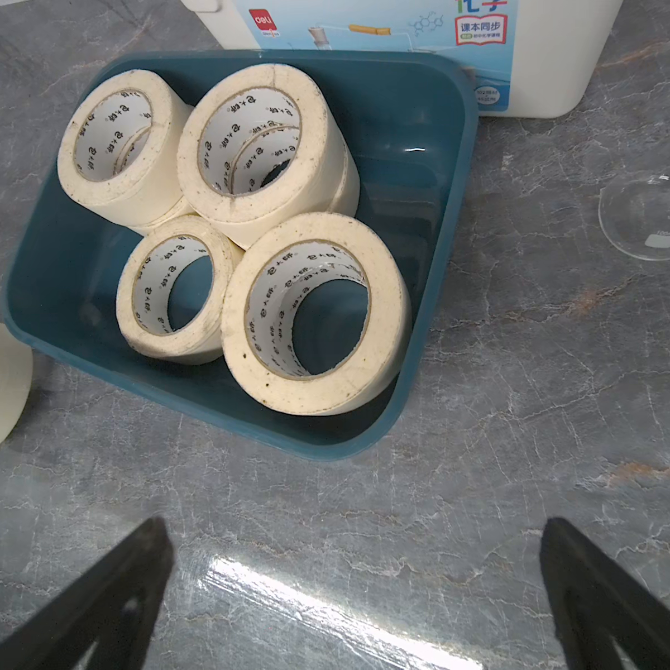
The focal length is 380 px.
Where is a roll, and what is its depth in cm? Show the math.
Position in the image: (322, 247)
Edge pixels: (316, 213), (316, 415)
Size in the image = 415 − 213 = 202 px
Actual size ≈ 11.3 cm
Distance from the camera = focal length × actual size ÷ size in the image = 380 × 11.3 ÷ 202 = 21.3 cm
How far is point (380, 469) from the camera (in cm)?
26.4
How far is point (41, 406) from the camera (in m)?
0.375
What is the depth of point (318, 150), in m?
0.243
